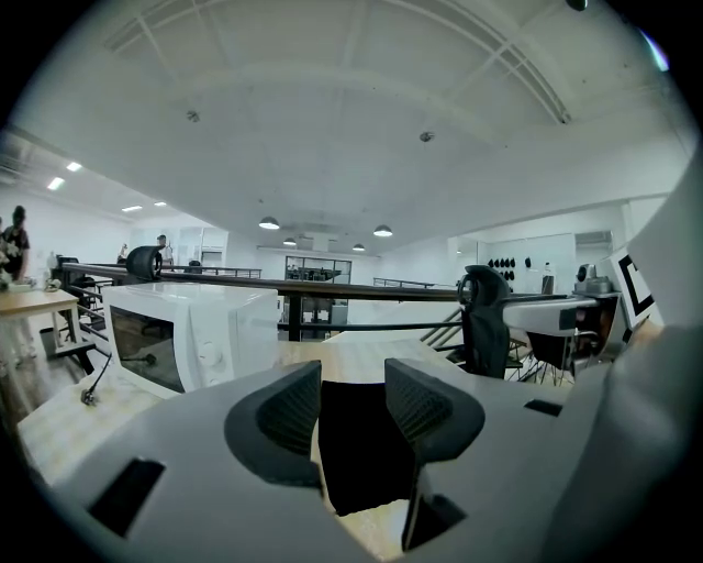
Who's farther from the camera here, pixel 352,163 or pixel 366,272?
pixel 366,272
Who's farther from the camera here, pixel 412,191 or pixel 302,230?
pixel 302,230
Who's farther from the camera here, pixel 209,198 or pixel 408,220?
pixel 408,220
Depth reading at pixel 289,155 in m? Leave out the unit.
2.69
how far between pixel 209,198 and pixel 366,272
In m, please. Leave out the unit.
6.39
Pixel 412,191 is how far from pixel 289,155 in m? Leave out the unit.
2.88
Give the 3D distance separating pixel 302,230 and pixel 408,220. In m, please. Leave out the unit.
3.78
